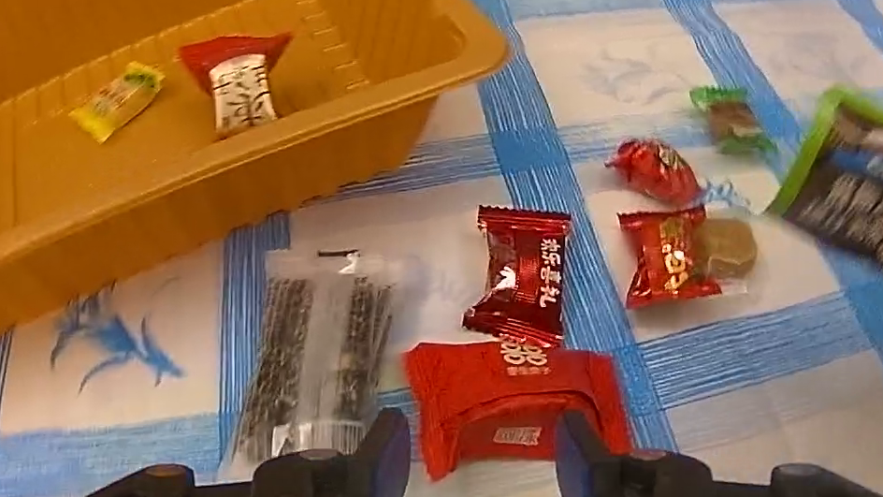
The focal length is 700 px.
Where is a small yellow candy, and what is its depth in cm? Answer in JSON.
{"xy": [117, 100], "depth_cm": 29.0}
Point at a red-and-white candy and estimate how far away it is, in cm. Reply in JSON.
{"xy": [238, 84], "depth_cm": 26.4}
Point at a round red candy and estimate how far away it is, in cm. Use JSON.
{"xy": [655, 168], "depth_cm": 26.3}
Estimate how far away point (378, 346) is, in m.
0.217
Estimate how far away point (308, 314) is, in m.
0.216
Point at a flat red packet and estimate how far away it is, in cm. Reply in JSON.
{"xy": [513, 393], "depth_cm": 19.4}
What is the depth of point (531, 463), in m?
0.208
